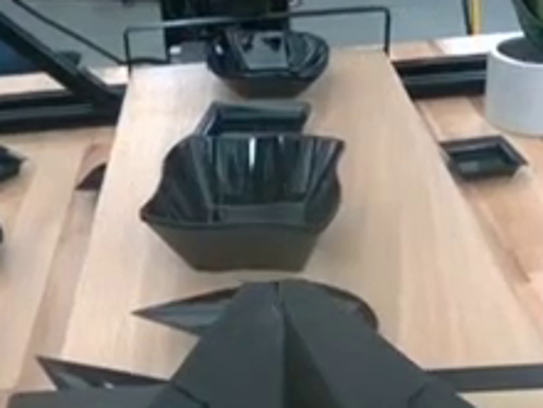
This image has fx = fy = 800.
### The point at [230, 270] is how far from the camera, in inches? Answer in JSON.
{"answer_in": 14.3}

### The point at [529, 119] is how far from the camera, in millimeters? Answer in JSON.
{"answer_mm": 800}

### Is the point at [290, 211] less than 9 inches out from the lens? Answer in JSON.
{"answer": false}

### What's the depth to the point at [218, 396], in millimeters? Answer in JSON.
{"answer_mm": 71}

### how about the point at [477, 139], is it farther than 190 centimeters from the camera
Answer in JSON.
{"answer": false}

